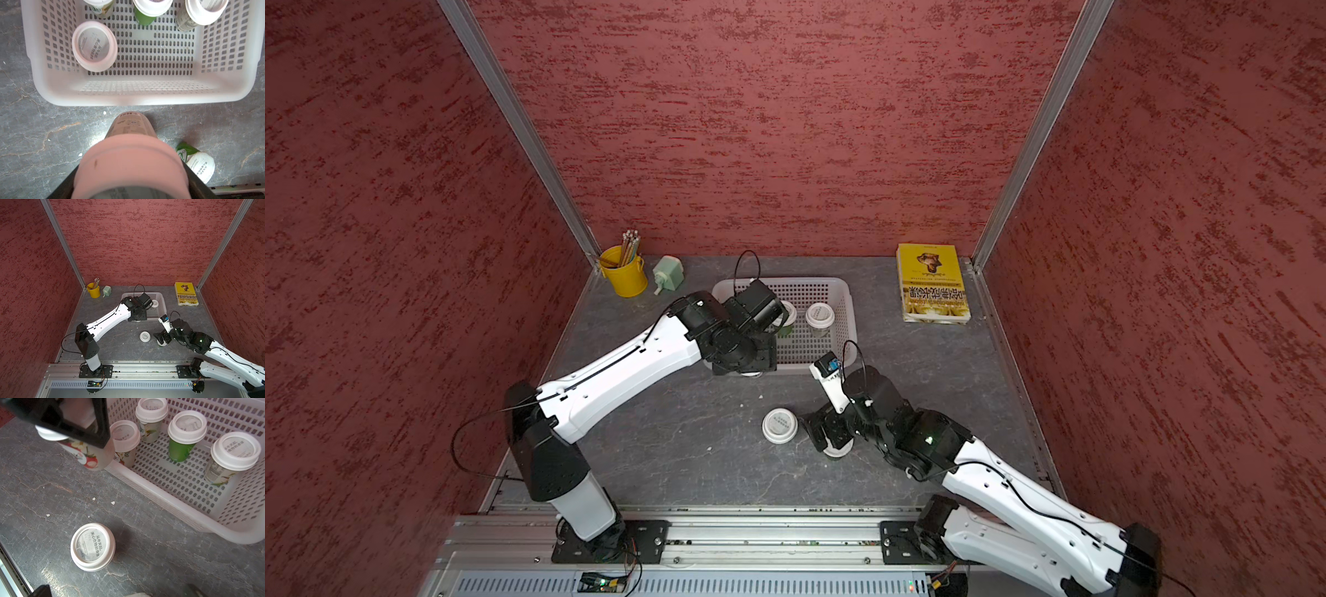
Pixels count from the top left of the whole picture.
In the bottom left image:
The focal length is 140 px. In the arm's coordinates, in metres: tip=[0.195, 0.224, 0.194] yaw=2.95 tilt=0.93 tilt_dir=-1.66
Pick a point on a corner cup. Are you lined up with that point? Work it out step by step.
Corner cup: at (126, 436)
Spot straight below the gripper: (128, 589)
Gap right in the picture ≈ 0.008 m
Gap up in the picture ≈ 0.277 m
Picture right, in the arm's axes = (cos(yaw), sin(yaw)) = (cos(2.95), sin(2.95)) = (-0.982, 0.190)
Picture up, in the arm's axes = (-sin(yaw), cos(yaw)) = (-0.190, -0.982)
Move = gap right × picture right + gap up × picture up = 0.008 × (-0.982, 0.190) + 0.277 × (-0.190, -0.982) = (-0.060, -0.270) m
New position = tip + move = (0.195, 0.224) + (-0.060, -0.270) = (0.135, -0.046) m
Distance to move = √((-0.060)² + (-0.270)²) = 0.277 m
Lined up (within 0.02 m)? 0.277 ≥ 0.02, so no
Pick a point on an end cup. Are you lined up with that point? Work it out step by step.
End cup: at (235, 450)
Spot straight below the gripper: (128, 589)
Gap right in the picture ≈ 0.204 m
Gap up in the picture ≈ 0.211 m
Picture right, in the arm's axes = (cos(yaw), sin(yaw)) = (cos(2.95), sin(2.95)) = (-0.982, 0.190)
Picture up, in the arm's axes = (-sin(yaw), cos(yaw)) = (-0.190, -0.982)
Move = gap right × picture right + gap up × picture up = 0.204 × (-0.982, 0.190) + 0.211 × (-0.190, -0.982) = (-0.240, -0.168) m
New position = tip + move = (0.195, 0.224) + (-0.240, -0.168) = (-0.045, 0.056) m
Distance to move = √((-0.240)² + (-0.168)²) = 0.293 m
Lined up (within 0.02 m)? 0.293 ≥ 0.02, so no
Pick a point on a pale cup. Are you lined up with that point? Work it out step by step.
Pale cup: at (152, 408)
Spot straight below the gripper: (128, 589)
Gap right in the picture ≈ 0.070 m
Gap up in the picture ≈ 0.344 m
Picture right, in the arm's axes = (cos(yaw), sin(yaw)) = (cos(2.95), sin(2.95)) = (-0.982, 0.190)
Picture up, in the arm's axes = (-sin(yaw), cos(yaw)) = (-0.190, -0.982)
Move = gap right × picture right + gap up × picture up = 0.070 × (-0.982, 0.190) + 0.344 × (-0.190, -0.982) = (-0.134, -0.325) m
New position = tip + move = (0.195, 0.224) + (-0.134, -0.325) = (0.061, -0.101) m
Distance to move = √((-0.134)² + (-0.325)²) = 0.352 m
Lined up (within 0.02 m)? 0.352 ≥ 0.02, so no
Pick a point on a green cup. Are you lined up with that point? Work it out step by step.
Green cup: at (187, 426)
Spot straight below the gripper: (128, 589)
Gap right in the picture ≈ 0.134 m
Gap up in the picture ≈ 0.278 m
Picture right, in the arm's axes = (cos(yaw), sin(yaw)) = (cos(2.95), sin(2.95)) = (-0.982, 0.190)
Picture up, in the arm's axes = (-sin(yaw), cos(yaw)) = (-0.190, -0.982)
Move = gap right × picture right + gap up × picture up = 0.134 × (-0.982, 0.190) + 0.278 × (-0.190, -0.982) = (-0.184, -0.248) m
New position = tip + move = (0.195, 0.224) + (-0.184, -0.248) = (0.011, -0.024) m
Distance to move = √((-0.184)² + (-0.248)²) = 0.309 m
Lined up (within 0.02 m)? 0.309 ≥ 0.02, so no
